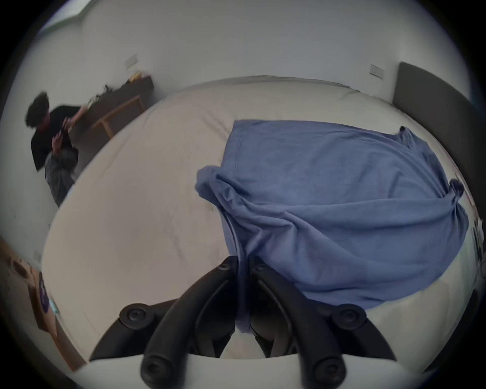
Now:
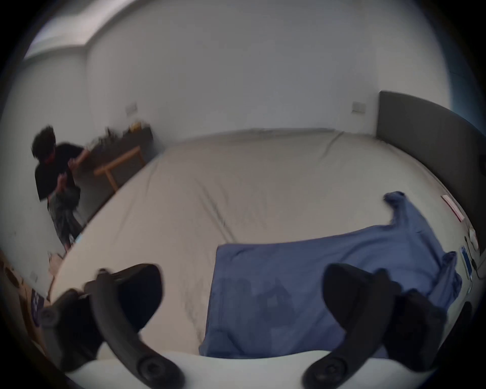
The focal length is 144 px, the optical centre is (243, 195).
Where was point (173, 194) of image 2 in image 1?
[173, 119]
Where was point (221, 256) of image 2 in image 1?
[226, 161]
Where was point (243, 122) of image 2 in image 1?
[252, 68]
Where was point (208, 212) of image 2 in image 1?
[212, 126]
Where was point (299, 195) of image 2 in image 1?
[320, 118]
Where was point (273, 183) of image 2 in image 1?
[288, 107]
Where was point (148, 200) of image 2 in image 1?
[144, 130]
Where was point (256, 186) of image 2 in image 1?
[269, 107]
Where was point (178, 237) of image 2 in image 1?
[172, 151]
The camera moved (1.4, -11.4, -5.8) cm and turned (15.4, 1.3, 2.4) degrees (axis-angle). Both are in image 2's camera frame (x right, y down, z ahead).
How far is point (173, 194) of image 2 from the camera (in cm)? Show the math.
Match in image 1: (173, 119)
Lens distortion: too large to triangulate
Depth ≈ 47.3 cm
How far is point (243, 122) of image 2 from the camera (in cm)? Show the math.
Match in image 1: (252, 68)
Lens distortion: too large to triangulate
Depth ≈ 110.2 cm
